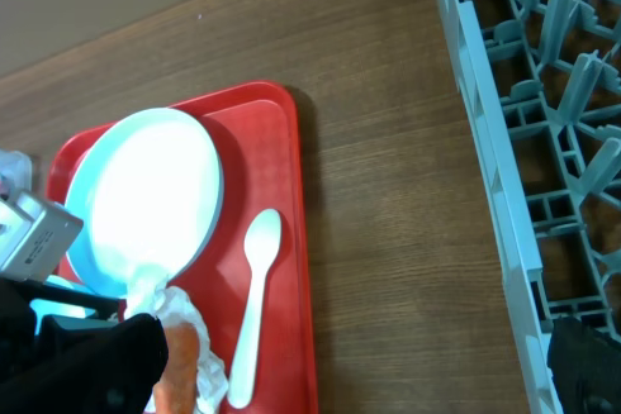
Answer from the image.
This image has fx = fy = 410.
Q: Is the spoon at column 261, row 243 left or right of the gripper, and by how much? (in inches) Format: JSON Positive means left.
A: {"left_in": 3.1}
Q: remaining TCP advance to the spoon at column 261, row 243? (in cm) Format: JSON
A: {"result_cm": 22.1}
